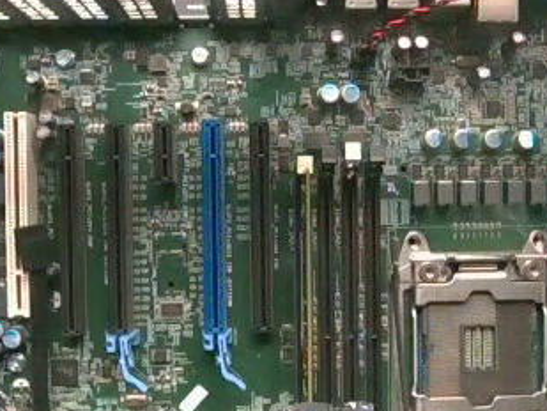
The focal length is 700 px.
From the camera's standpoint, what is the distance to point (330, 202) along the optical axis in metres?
0.302

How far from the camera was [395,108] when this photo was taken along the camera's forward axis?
30.7 centimetres

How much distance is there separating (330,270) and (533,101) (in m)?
0.118

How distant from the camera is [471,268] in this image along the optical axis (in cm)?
30.4

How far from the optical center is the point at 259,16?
0.962 feet

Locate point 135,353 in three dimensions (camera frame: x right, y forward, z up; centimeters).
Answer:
(-6.0, 30.5, -6.5)

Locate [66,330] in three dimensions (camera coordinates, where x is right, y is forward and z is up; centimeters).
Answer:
(-8.7, 29.5, -5.3)

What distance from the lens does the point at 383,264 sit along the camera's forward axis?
30.6 centimetres

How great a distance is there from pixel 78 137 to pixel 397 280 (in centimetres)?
15.0

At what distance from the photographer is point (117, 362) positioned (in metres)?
0.305

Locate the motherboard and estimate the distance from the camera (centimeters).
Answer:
(255, 294), 30.2 centimeters

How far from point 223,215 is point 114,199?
0.156 ft

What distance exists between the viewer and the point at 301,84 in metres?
0.306

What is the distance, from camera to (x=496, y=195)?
0.988 ft

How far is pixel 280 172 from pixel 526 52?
122 mm
